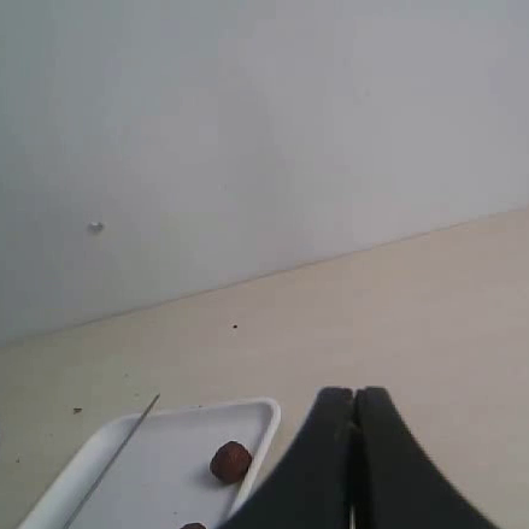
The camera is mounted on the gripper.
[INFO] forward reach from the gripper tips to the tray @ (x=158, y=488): 26 cm
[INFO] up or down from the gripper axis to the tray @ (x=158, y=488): Down
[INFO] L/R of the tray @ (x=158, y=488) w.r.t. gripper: Left
